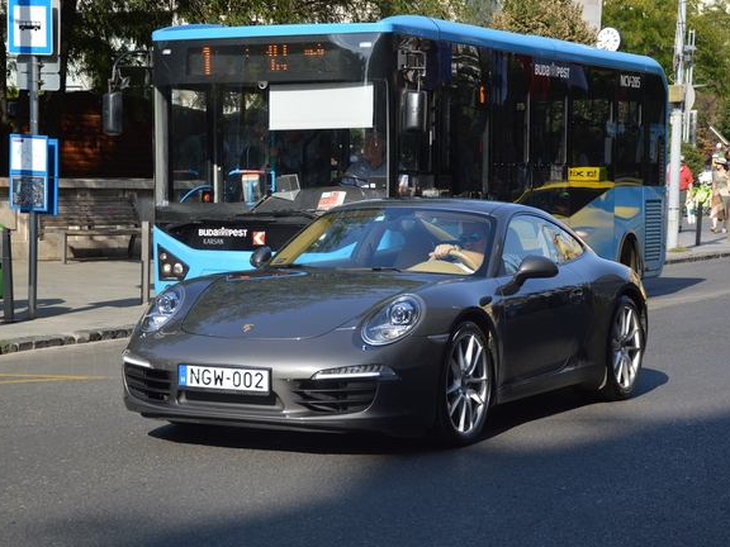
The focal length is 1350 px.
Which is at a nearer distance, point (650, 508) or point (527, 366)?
point (650, 508)

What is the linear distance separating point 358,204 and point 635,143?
33.5ft

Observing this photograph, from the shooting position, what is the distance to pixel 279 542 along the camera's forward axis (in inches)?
204

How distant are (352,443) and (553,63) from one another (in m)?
9.53

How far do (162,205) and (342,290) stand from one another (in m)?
6.50

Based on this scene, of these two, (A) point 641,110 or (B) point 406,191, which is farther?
(A) point 641,110

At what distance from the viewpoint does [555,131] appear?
52.4 feet

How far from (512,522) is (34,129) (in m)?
9.46

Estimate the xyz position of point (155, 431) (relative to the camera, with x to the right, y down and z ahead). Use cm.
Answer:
(-119, 90, 768)

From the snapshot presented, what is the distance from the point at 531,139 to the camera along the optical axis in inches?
608

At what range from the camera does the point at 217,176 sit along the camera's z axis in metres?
13.2

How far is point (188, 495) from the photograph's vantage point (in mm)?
6014

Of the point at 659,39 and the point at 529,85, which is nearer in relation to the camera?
the point at 529,85

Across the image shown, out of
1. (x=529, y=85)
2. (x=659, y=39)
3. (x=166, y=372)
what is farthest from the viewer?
(x=659, y=39)

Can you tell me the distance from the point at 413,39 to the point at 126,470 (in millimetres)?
7302

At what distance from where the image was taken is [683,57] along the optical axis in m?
31.2

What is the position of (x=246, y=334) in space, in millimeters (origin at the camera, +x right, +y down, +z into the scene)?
(-598, 310, 6810)

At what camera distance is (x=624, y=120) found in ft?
58.4

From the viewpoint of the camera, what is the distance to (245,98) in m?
13.0

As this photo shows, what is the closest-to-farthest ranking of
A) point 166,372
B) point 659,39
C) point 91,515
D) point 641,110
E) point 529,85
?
point 91,515 → point 166,372 → point 529,85 → point 641,110 → point 659,39

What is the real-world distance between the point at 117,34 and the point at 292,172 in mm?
12789

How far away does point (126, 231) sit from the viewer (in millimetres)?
22621

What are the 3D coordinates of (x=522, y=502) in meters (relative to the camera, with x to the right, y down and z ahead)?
(0.70, 1.01, 5.97)
